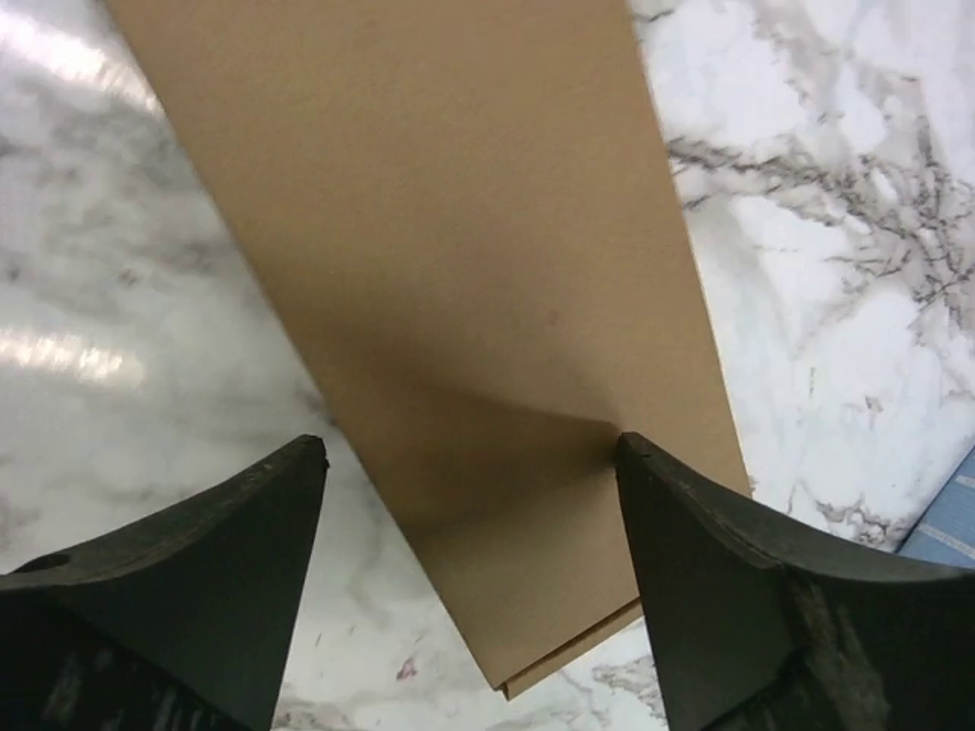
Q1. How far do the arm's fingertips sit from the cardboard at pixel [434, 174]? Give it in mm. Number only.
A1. 66

